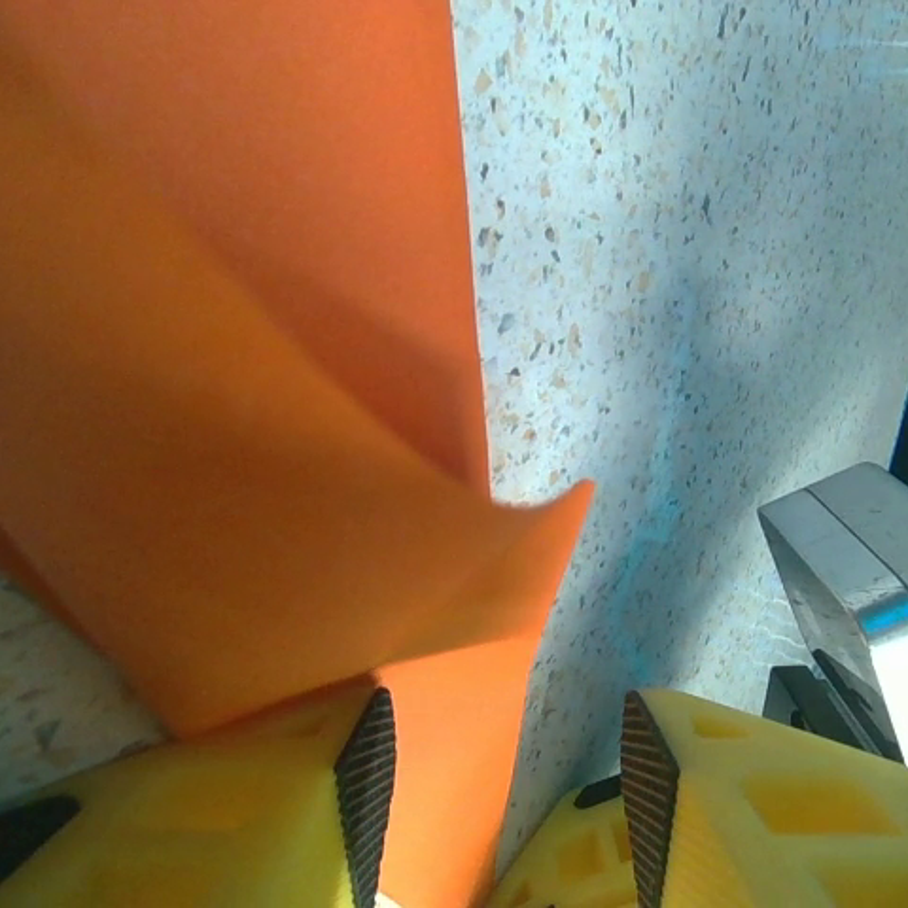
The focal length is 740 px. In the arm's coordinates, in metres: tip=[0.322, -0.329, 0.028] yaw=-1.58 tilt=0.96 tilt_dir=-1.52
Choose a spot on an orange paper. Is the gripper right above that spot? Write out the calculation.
Orange paper: pixel (214, 377)
Going straight down, the gripper lands at: (416, 676)
Error right in the picture ~ -0.021 m
Error up in the picture ~ 0.049 m
Picture right, in the arm's axes = (cos(yaw), sin(yaw)) = (cos(-1.58), sin(-1.58)) = (-0.009, -1.000)
Picture up, in the arm's axes = (-sin(yaw), cos(yaw)) = (1.000, -0.009)
Move = error right * picture right + error up * picture up = -0.021 * (-0.009, -1.000) + 0.049 * (1.000, -0.009) = (0.049, 0.021) m
Goal = tip + move = (0.322, -0.329) + (0.049, 0.021) = (0.371, -0.308) m
Distance to move = sqrt(0.049**2 + 0.021**2) = 0.053 m
Lined up (within 0.02 m)? 0.053 >= 0.02, so no
